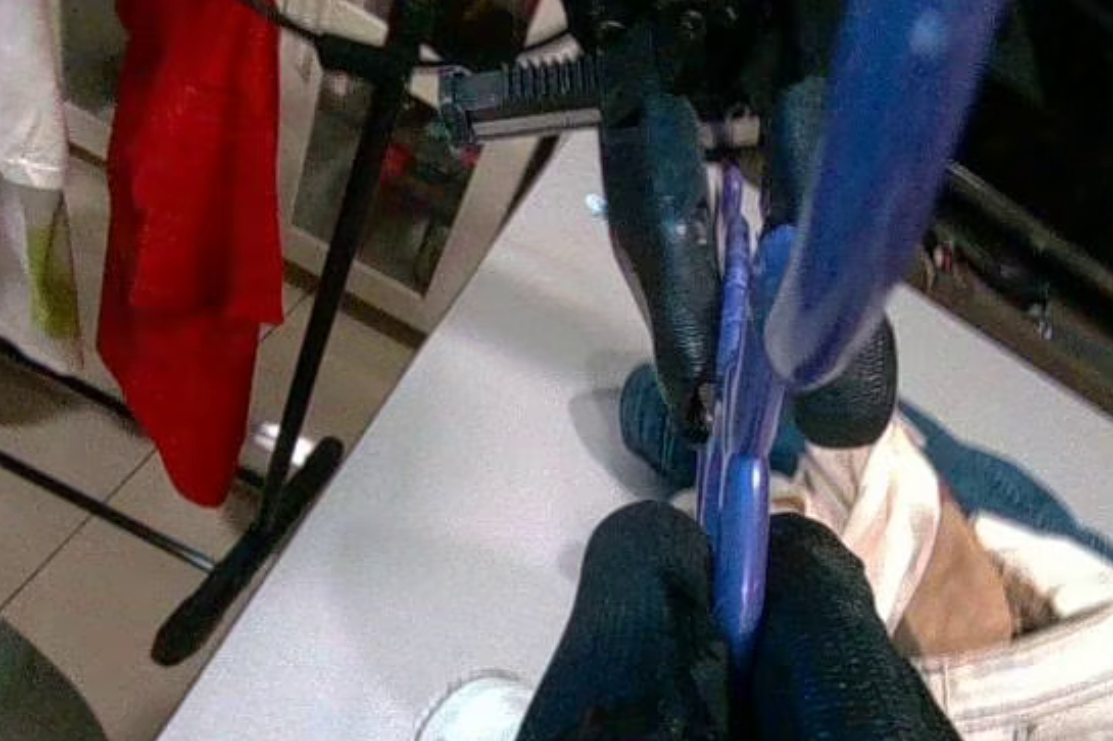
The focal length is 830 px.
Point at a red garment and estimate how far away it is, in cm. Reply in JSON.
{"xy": [192, 223], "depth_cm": 69.7}
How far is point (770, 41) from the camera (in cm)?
15.7
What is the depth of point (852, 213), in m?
0.051
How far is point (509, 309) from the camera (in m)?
0.502
